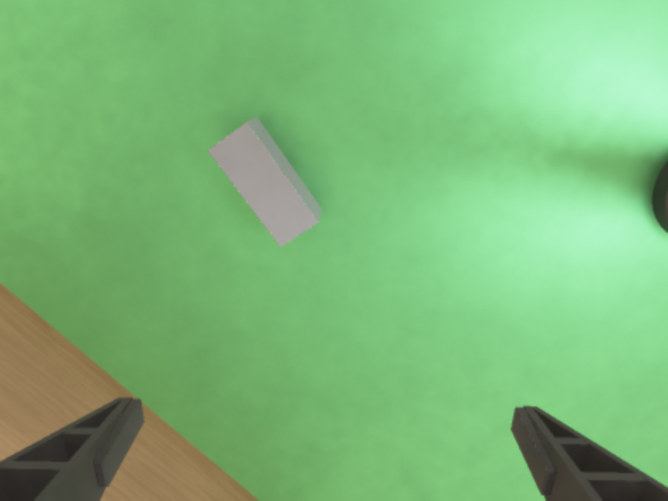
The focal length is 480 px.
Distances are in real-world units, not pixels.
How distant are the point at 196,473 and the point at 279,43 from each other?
73.2cm

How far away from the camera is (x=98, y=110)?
371 mm

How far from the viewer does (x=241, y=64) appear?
356 millimetres

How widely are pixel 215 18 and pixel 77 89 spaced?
4.67 inches

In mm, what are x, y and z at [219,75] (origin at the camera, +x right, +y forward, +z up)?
(-85, 359, 129)

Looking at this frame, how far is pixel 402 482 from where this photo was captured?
1.620 feet

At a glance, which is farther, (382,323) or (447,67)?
(382,323)

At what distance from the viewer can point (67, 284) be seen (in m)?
0.42

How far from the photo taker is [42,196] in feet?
1.30

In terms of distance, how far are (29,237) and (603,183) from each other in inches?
18.57

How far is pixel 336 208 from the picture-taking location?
39.2 cm

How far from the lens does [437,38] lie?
0.34 m

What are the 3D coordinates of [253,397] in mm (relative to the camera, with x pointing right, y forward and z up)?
(-76, 461, -140)

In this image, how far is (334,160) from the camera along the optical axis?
0.38m

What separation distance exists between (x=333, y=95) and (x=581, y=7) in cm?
18.4

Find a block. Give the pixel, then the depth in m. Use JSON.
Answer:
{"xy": [266, 181], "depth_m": 0.347}
